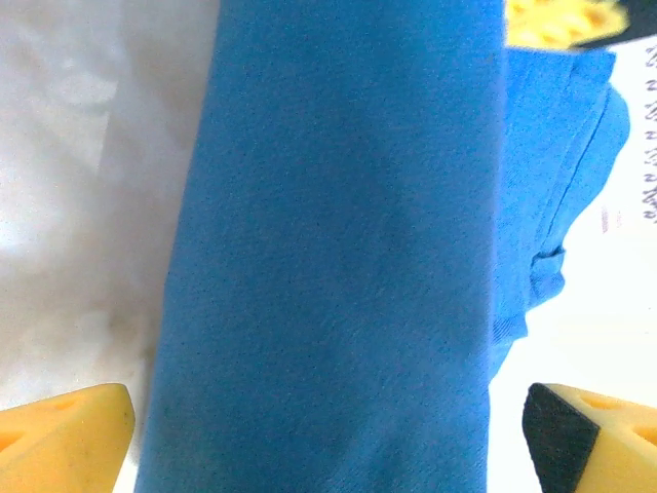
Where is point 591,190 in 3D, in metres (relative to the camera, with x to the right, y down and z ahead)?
(0.173, -0.040, 0.263)

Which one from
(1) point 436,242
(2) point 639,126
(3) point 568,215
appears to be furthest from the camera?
(2) point 639,126

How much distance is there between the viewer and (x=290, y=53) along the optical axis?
9.6 centimetres

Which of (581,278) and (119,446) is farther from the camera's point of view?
(581,278)

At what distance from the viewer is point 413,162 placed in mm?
96

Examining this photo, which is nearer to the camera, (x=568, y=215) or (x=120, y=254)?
(x=120, y=254)

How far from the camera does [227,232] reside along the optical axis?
0.332 feet

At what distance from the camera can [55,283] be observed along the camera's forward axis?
10.5cm

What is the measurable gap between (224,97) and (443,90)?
0.175ft

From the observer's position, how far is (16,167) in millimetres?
96

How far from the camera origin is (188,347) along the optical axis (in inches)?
4.11

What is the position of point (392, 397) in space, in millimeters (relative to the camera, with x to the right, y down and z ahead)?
(16, 36, 99)

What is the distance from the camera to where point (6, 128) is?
0.09 metres

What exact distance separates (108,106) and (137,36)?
21 mm

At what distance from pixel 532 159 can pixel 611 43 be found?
120 millimetres

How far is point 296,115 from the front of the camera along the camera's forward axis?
0.10 meters

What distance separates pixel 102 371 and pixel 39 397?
1.6 cm

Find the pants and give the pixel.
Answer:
(339,257)
